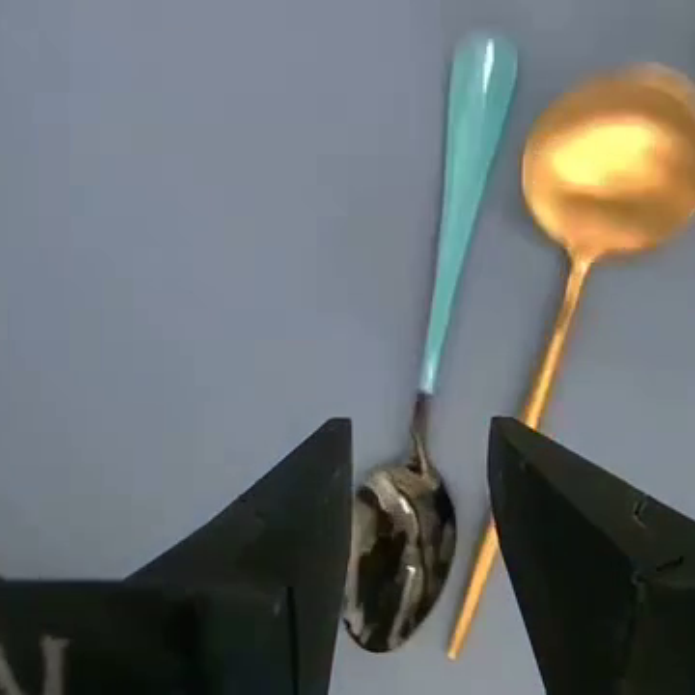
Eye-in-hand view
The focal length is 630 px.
tool tip to the teal handle at (444, 294), distance please
Roughly is fine. Say it as you would aloud.
Eleven centimetres
The gold spoon at (605, 213) is the target. How far do I shift sideways and vertically to align? Roughly is fine. Say it as you would aloud.
Right: six centimetres and up: three centimetres
If the hand keeps moving straight where it points, how far until the fingertips are level with the gold spoon at (605, 213)? Roughly is fine. Say it as you would aloud.
Nine centimetres
